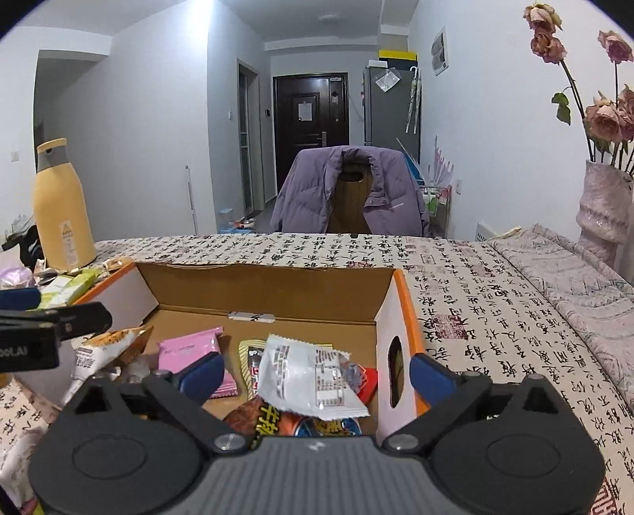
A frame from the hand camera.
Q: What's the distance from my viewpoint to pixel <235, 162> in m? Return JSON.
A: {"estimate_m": 3.00}
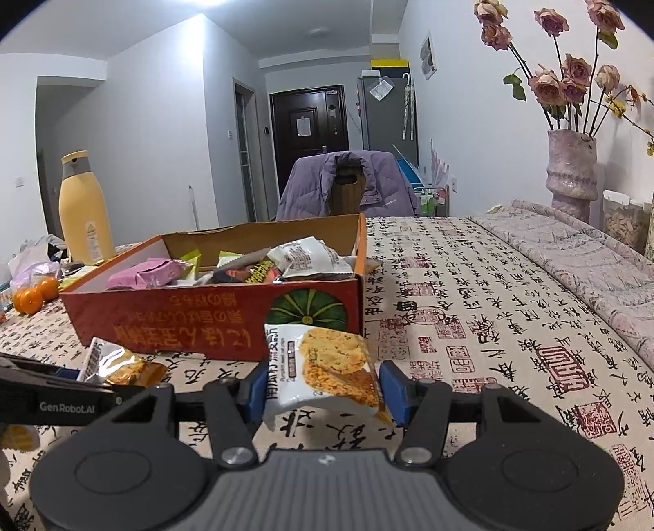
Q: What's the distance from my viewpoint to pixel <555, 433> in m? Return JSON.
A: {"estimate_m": 0.05}
